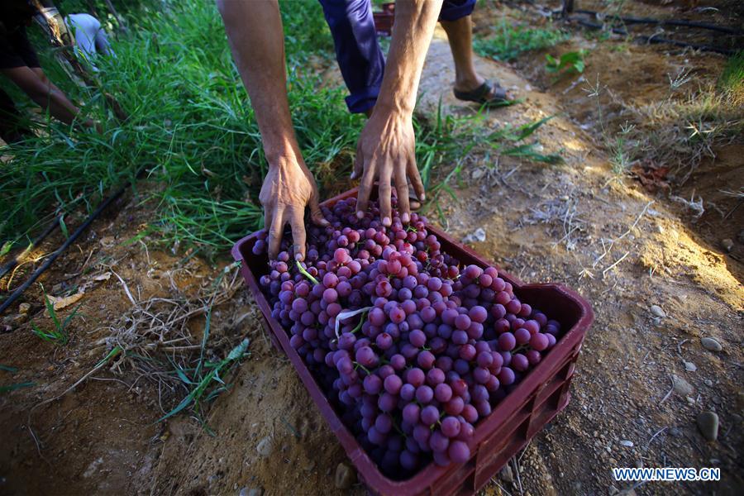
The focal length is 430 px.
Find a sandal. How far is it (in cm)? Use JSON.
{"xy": [484, 93], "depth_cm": 159.0}
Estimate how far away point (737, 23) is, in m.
1.465
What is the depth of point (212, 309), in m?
1.100
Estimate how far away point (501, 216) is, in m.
1.219
